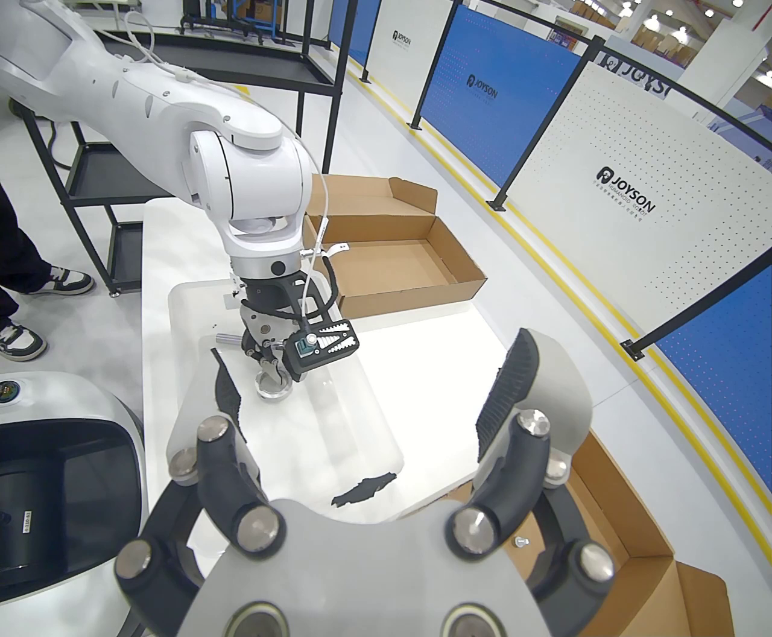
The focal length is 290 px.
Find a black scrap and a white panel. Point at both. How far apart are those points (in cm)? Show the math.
Black scrap: pixel (363, 485), depth ≈ 28.9 cm
White panel: pixel (633, 181), depth ≈ 169.0 cm
Difference in the image plane ≈ 197.8 cm
Depth difference = 169.0 - 28.9 = 140.1 cm
Total distance = √(difference in the image plane² + depth difference²) = √(197.8² + 140.1²) = 242.4 cm
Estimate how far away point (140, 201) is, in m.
0.841
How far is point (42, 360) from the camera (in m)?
0.907
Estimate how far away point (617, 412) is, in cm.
141.6
